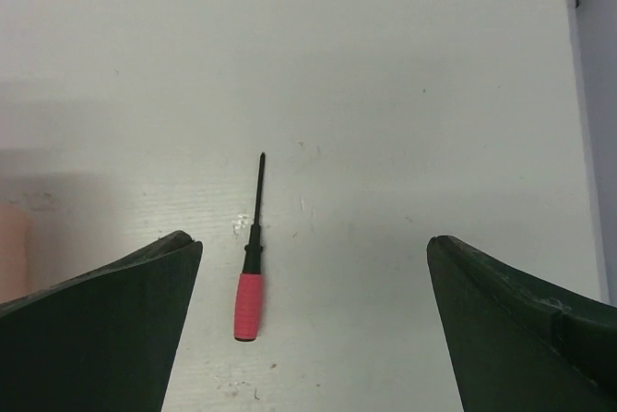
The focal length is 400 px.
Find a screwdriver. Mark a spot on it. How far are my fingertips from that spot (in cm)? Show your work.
Where the fingertips would meet: pixel (311, 239), depth ≈ 14.9 cm
Screwdriver: pixel (250, 278), depth ≈ 33.6 cm
Forward = object depth - fingertip depth = 33.6 - 14.9 = 18.7 cm
Right of the fingertips ≈ -5.5 cm
Down from the fingertips ≈ 5.6 cm
Straight-line distance = sqrt(forward^2 + right^2 + down^2) = sqrt(18.7^2 + (-5.5)^2 + 5.6^2) = 20.3 cm
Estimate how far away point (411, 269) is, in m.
0.365
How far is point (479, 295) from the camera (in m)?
0.101
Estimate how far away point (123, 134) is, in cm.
35.7
